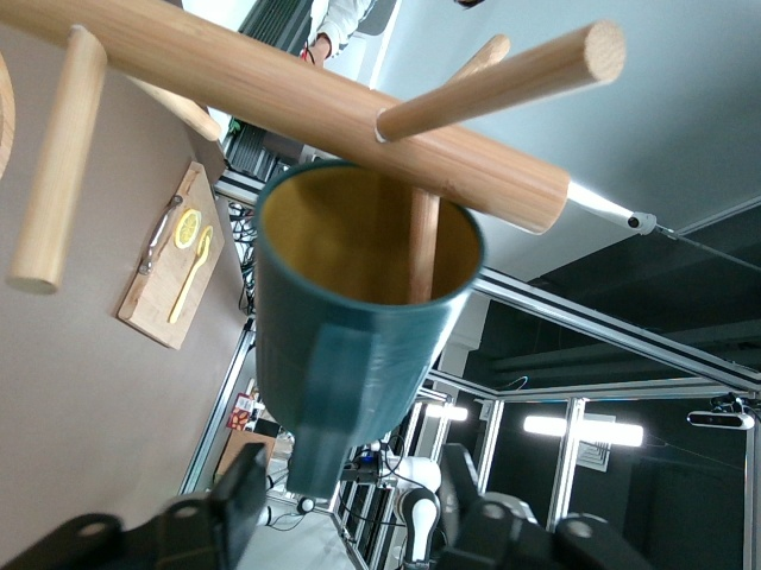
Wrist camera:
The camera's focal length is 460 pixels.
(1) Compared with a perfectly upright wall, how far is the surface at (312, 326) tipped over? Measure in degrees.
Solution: 9°
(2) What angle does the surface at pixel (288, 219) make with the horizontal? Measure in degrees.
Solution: 30°
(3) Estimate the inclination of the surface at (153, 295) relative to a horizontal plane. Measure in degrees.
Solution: 1°
